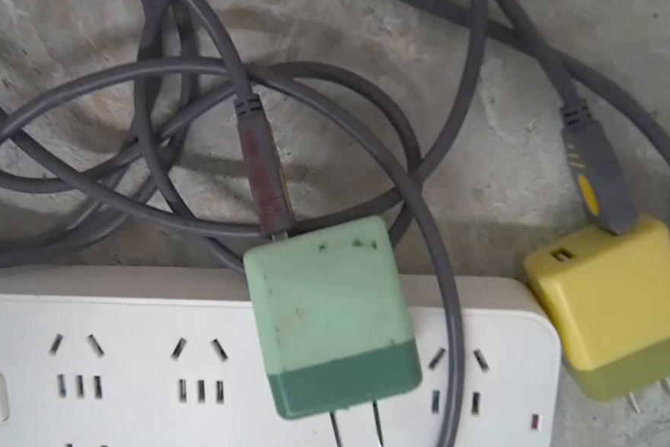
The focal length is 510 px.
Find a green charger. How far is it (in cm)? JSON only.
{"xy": [336, 333], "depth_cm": 14.1}
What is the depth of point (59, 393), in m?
0.179
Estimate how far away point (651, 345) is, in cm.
16.5
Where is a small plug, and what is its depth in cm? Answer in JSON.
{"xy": [596, 168], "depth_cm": 16.1}
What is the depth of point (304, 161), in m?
0.186
